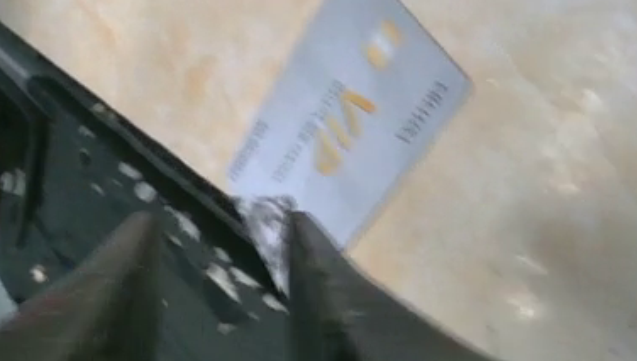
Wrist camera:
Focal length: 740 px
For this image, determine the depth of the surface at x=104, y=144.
About 12 in

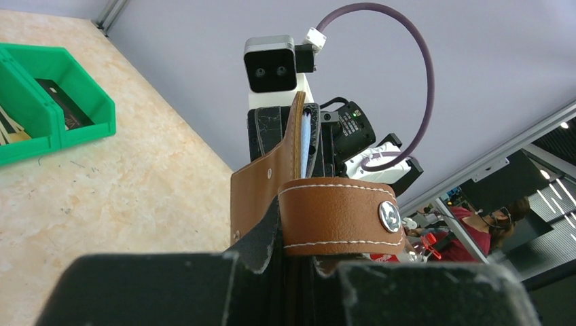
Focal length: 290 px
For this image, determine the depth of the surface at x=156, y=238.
About 22 in

